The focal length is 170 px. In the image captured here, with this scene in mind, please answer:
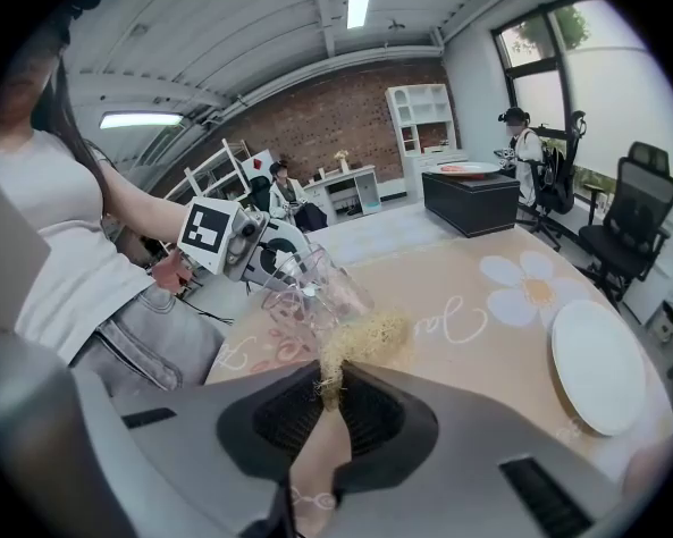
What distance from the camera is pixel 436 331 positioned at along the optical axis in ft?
0.544

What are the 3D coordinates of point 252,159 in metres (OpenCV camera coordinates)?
(-1.244, -1.656, 2.185)

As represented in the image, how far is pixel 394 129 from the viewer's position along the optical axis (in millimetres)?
2313

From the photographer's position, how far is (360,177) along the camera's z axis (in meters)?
2.584

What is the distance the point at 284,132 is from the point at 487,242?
3.306 m

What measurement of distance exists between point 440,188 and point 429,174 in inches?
2.38

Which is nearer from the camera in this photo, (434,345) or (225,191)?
(434,345)

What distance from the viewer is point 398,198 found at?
9.737 ft

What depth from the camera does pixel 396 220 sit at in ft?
1.379

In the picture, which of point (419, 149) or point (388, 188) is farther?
point (388, 188)

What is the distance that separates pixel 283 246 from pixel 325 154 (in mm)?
3056

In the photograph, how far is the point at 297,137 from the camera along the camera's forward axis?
96.55 inches

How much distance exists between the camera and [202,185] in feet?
8.824

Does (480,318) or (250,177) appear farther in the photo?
(250,177)

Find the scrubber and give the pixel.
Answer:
(361,342)

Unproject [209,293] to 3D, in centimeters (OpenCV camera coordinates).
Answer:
(-201.4, 36.8, 232.6)

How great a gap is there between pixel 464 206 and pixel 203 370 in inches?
19.91

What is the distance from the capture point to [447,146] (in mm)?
2294
